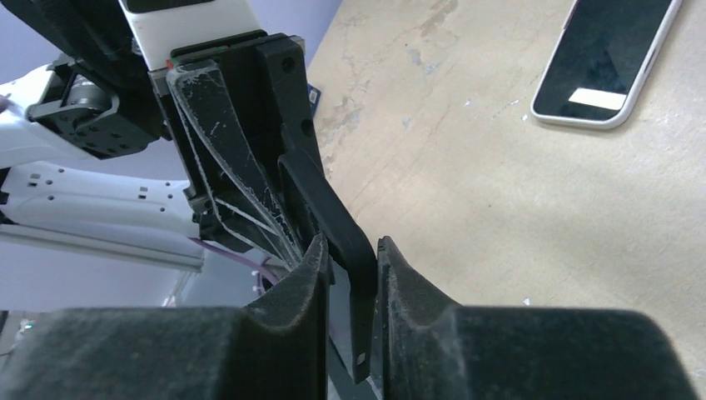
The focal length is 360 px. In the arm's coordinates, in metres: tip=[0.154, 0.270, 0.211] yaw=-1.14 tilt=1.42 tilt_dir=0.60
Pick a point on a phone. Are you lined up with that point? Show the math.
Phone: pixel (614, 32)
Where the gripper would land if lowered vertically: (355, 242)
Gap right in the image ≈ 0.097 m
Gap up in the image ≈ 0.192 m
Image right, in the arm's axes = (cos(yaw), sin(yaw)) = (cos(-1.14), sin(-1.14)) = (0.418, -0.909)
Image up, in the arm's axes = (-sin(yaw), cos(yaw)) = (0.909, 0.418)
Move = gap right * image right + gap up * image up = 0.097 * (0.418, -0.909) + 0.192 * (0.909, 0.418) = (0.215, -0.008) m
Target = tip + move = (0.154, 0.270) + (0.215, -0.008) = (0.369, 0.262) m
Length of the move = sqrt(0.215^2 + (-0.008)^2) = 0.215 m
Lined up (within 0.02 m)? 0.215 >= 0.02, so no
